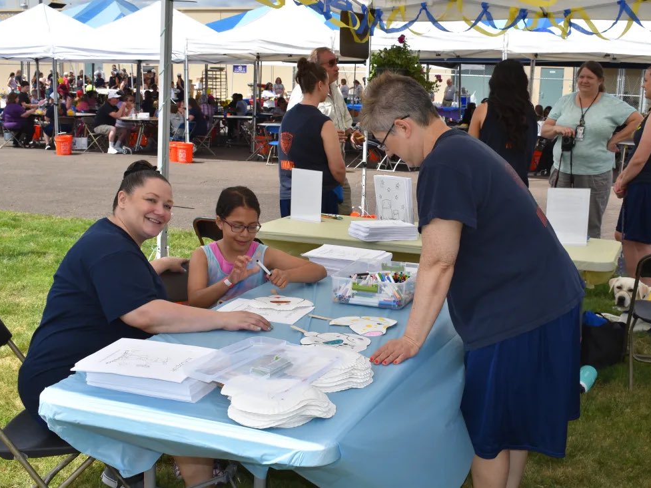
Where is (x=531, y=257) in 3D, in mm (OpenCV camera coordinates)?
(593, 40, 2123)

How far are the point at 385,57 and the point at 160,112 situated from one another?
2035mm

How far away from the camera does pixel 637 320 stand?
4.39 m

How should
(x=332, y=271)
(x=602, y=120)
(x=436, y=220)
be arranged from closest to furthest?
(x=436, y=220) < (x=332, y=271) < (x=602, y=120)

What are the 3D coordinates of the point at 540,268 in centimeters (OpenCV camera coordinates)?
(63, 7, 214)

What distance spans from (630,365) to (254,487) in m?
2.66

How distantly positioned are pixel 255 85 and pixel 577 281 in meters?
14.2

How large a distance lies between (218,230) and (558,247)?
2.27m

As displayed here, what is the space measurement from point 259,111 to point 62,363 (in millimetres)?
17115

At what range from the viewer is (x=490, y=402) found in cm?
216

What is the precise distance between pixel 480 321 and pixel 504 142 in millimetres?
2591

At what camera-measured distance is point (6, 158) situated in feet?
45.8

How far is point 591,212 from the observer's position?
517 cm

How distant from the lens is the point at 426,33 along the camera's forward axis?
38.7 ft

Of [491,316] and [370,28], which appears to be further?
[370,28]

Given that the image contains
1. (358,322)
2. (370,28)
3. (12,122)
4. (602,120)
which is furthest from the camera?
(12,122)

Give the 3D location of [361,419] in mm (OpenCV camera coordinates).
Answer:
(84, 408, 1720)

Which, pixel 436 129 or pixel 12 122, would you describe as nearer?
pixel 436 129

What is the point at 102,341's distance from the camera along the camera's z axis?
2.29 meters

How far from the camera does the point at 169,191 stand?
2490 mm

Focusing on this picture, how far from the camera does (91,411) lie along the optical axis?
68.7 inches

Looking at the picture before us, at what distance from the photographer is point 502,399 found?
217 centimetres
